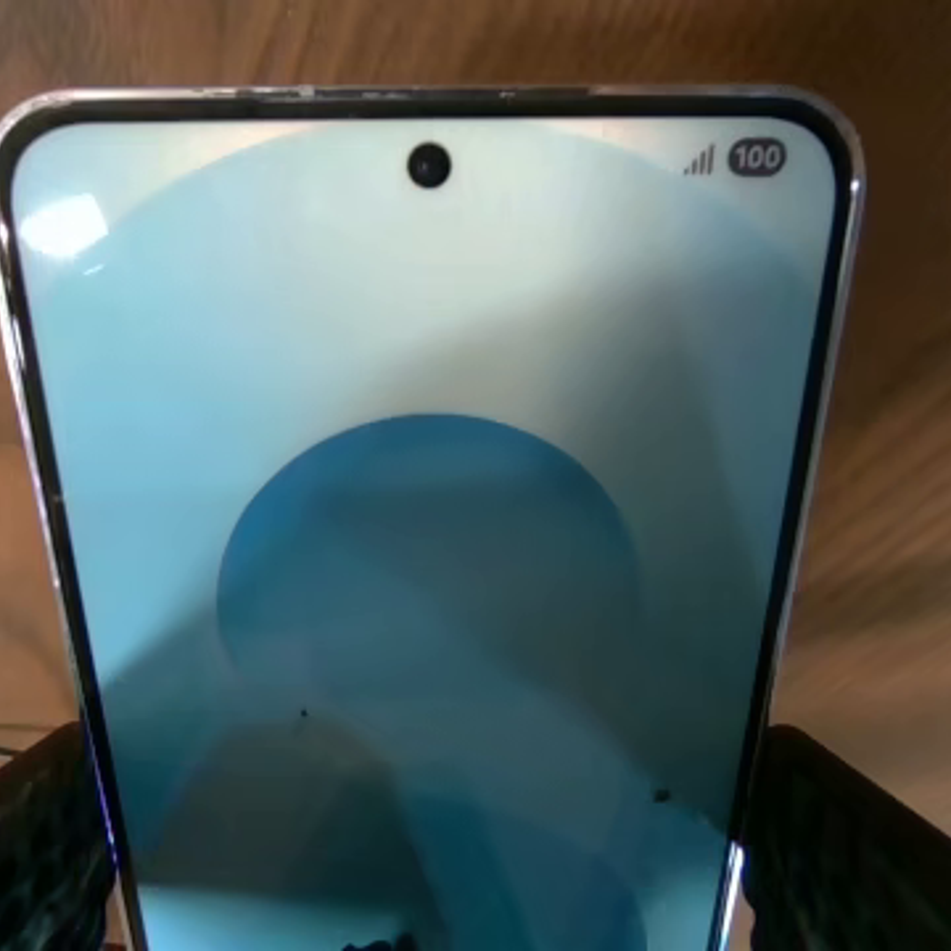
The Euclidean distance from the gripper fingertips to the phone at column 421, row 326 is 52 millimetres.
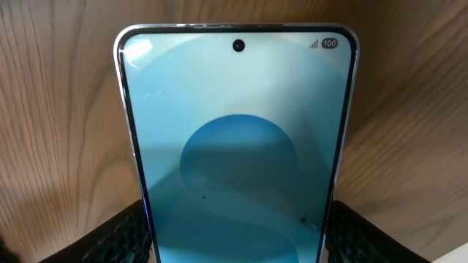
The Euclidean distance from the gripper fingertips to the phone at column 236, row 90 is 52 millimetres.
